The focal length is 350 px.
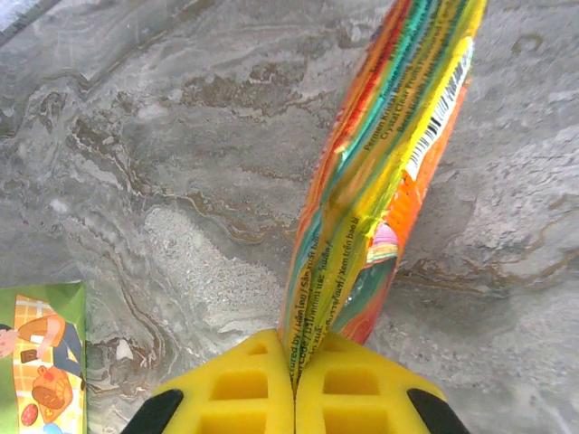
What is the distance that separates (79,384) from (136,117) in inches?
9.93

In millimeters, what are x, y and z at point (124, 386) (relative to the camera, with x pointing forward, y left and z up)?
(309, 147, -149)

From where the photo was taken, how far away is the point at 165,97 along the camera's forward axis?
1.064 ft

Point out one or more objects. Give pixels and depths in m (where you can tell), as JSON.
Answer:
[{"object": "marble", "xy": [136, 136], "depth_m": 0.337}, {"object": "orange packet", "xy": [389, 154]}, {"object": "paper bag", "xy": [41, 362], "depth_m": 0.287}]

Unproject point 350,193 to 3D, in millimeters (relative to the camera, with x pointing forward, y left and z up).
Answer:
(69, -12, 5)

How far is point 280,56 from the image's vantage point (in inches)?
10.71

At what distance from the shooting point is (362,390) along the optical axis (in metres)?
0.07

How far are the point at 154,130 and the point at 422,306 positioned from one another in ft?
0.89

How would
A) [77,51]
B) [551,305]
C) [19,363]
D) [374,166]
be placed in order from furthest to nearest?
[77,51] > [19,363] > [551,305] > [374,166]

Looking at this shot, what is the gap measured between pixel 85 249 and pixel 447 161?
339 millimetres

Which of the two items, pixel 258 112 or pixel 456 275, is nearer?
pixel 456 275

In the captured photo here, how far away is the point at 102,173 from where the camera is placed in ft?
1.16

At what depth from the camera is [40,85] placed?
423 millimetres

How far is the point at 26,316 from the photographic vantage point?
0.29 meters

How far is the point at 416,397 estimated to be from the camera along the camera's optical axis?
0.06 meters

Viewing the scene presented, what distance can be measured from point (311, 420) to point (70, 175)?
0.41 metres

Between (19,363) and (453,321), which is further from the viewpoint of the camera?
(19,363)

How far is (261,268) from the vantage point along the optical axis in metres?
0.26
